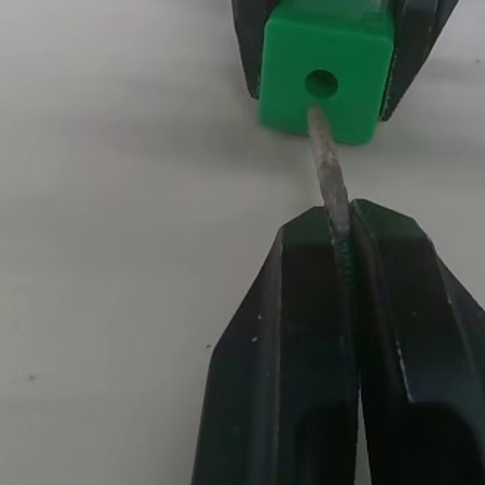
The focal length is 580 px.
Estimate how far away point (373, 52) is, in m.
0.123
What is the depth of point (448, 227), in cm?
12.2
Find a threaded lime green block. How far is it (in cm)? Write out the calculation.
Pixel: (329, 31)
Edge pixels: (264, 50), (388, 71)
Size in the image = √((388 - 264)² + (71 - 50)²) = 126 px
Real size ≈ 2.7 cm
Depth = focal length × real size / size in the image = 580 × 2.7 / 126 = 12.4 cm
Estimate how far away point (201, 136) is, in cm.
13.7
